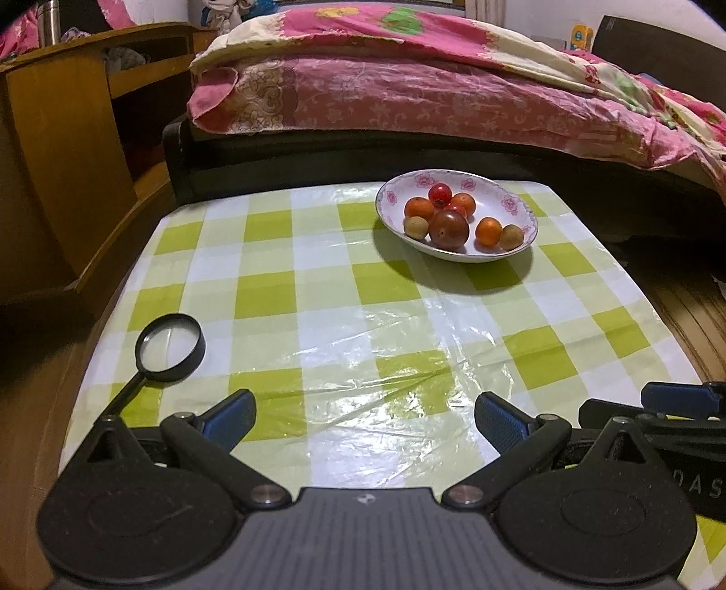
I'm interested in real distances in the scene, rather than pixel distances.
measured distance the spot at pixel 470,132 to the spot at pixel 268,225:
30.9 cm.
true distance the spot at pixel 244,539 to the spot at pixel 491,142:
51.8 cm.
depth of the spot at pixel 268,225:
37.2 cm.
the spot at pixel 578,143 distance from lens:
41.8 cm.
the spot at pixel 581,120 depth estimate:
39.4 cm.
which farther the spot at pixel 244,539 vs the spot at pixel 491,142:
The spot at pixel 491,142.
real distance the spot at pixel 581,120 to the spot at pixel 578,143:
4.2 cm.
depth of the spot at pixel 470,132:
41.4 cm.
